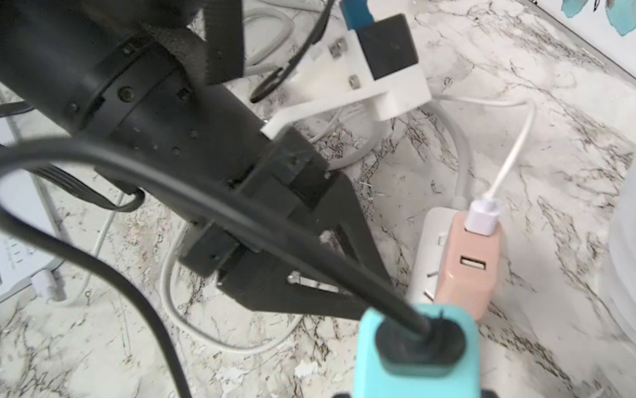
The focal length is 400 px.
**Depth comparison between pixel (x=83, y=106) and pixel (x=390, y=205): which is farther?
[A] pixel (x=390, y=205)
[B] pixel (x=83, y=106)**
A

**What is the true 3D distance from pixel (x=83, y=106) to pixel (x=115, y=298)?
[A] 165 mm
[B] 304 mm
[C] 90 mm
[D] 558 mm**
A

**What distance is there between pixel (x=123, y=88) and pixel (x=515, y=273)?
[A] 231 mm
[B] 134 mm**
A

